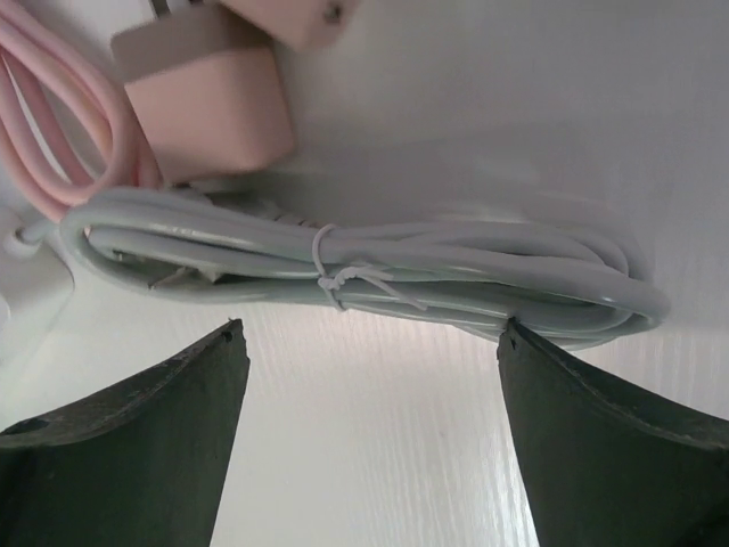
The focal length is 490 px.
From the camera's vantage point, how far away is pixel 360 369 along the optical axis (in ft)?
0.628

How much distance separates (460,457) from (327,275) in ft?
0.334

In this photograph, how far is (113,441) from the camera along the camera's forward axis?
0.240 ft

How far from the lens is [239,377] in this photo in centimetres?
13.9

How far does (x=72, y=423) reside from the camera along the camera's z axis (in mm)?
77

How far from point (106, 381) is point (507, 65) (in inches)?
9.51

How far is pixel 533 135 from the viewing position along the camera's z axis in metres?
0.134

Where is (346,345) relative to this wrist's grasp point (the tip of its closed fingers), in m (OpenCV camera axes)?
(-0.009, 0.011, 0.040)

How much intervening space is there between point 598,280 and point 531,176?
3.6 centimetres

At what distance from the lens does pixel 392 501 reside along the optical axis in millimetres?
216

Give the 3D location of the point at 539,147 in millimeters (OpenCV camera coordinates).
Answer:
(49, -35, 135)

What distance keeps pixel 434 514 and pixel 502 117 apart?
0.164 m

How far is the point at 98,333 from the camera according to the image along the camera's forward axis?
24.3cm

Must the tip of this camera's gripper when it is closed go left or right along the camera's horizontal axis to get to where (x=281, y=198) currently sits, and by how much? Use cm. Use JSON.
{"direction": "left", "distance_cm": 3.2}

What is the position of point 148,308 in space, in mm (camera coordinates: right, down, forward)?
(-96, 16, 222)

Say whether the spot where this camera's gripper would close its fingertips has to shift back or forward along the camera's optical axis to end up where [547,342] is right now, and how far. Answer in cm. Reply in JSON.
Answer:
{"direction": "back", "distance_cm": 2.8}

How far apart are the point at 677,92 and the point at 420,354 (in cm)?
11.1

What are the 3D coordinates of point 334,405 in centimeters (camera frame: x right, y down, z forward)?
(-1.2, 5.5, 20.4)

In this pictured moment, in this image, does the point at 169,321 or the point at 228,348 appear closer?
the point at 228,348

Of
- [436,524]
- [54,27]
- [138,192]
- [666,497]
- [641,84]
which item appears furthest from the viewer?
[436,524]

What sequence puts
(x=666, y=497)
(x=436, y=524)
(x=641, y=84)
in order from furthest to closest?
(x=436, y=524)
(x=641, y=84)
(x=666, y=497)

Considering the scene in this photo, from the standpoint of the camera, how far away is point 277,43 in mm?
151

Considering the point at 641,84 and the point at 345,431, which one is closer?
the point at 641,84

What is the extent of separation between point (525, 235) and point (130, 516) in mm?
109

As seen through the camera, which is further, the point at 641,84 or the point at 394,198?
the point at 394,198

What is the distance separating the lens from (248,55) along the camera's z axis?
0.462 feet

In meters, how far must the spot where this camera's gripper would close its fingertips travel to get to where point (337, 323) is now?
0.039
